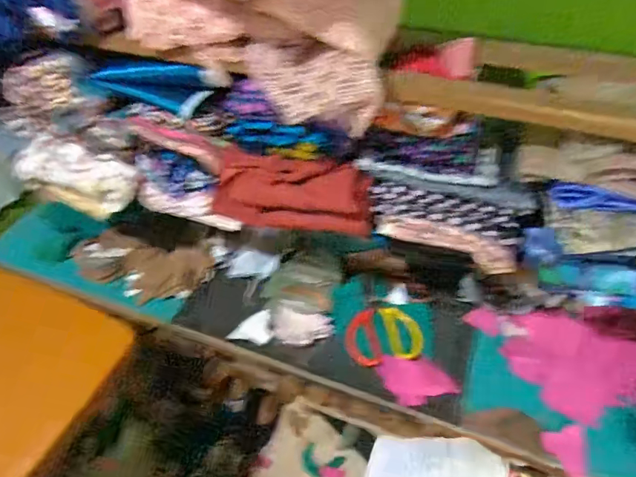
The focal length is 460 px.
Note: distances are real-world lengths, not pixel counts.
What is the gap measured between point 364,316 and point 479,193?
0.35 m

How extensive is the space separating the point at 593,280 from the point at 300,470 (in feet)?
3.43

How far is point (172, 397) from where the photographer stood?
1.29m

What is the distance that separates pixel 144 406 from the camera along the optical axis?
4.129 feet

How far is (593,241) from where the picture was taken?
547 millimetres

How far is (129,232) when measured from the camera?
3.681 ft

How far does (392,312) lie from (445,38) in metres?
0.47

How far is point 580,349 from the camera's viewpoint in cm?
84.8

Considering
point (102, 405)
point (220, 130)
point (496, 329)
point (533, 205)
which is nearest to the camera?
point (533, 205)

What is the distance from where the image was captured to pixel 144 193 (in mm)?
756

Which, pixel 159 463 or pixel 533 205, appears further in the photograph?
pixel 159 463

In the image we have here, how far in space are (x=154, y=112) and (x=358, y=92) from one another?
343 mm

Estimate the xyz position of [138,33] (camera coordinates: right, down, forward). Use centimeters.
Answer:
(-25.0, -28.5, 63.5)

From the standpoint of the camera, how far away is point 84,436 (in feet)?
3.85

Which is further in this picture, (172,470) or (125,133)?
(172,470)

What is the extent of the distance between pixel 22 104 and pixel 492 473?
860 millimetres

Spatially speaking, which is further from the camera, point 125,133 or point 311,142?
point 125,133

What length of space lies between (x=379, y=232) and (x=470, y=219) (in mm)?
121

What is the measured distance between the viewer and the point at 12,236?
108.7cm

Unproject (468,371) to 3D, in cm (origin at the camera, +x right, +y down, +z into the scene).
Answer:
(27.4, 24.1, 85.7)

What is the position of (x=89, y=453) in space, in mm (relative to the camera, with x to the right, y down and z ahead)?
(-581, 547, 1176)

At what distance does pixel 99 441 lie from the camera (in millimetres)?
1197

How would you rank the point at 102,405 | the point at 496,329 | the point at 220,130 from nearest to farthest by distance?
the point at 220,130, the point at 496,329, the point at 102,405
